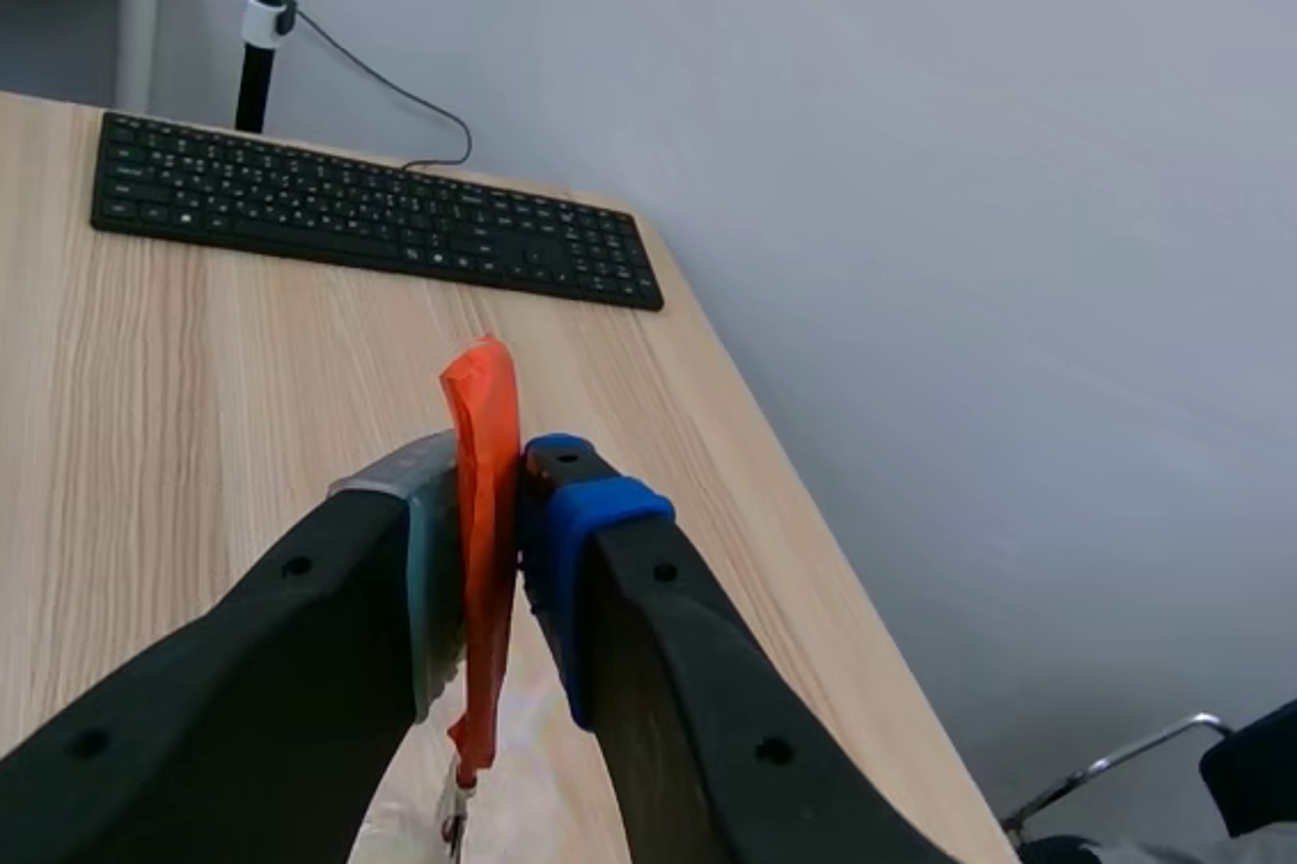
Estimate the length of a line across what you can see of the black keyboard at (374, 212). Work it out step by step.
Physical size ≈ 41.2 cm
Edges: (97, 170), (645, 254)
Apparent size = √((645 − 97)² + (254 − 170)²) = 554 px
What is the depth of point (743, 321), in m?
0.865
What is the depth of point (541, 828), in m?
0.408
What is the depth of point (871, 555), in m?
0.954
